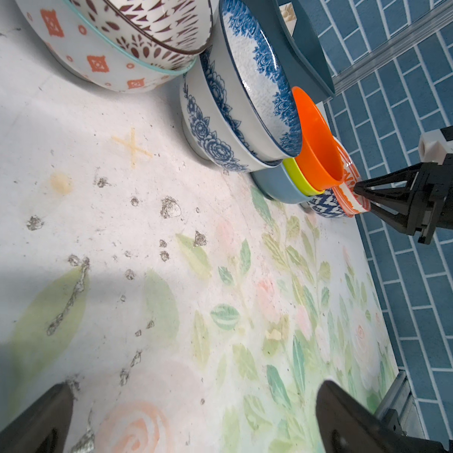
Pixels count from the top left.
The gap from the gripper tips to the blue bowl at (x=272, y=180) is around 23 cm.
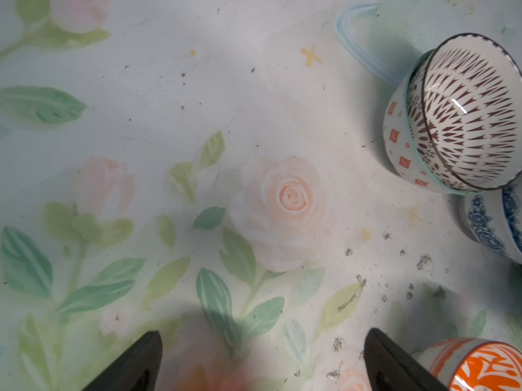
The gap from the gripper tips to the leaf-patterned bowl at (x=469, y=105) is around 26 cm.
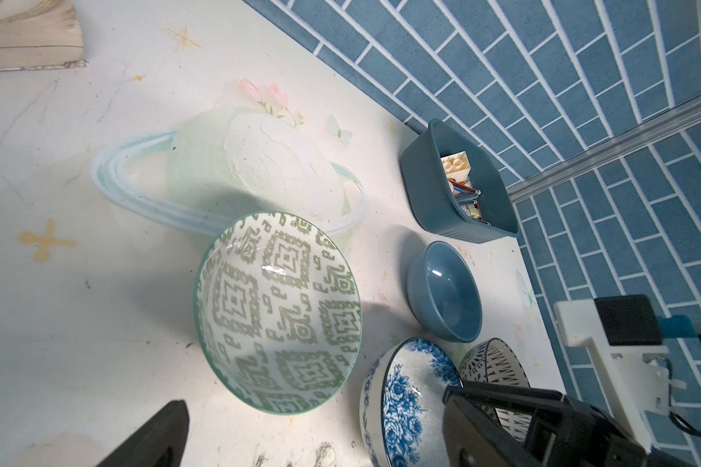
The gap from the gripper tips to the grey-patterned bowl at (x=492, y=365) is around 29 cm.
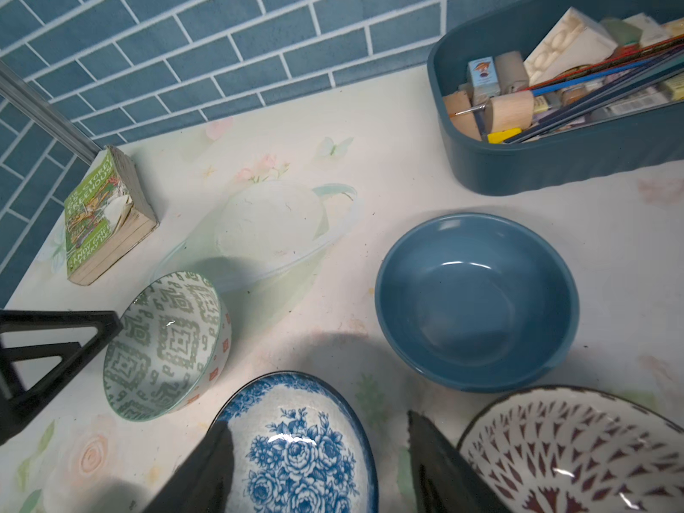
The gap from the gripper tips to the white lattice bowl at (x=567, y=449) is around 16 cm.
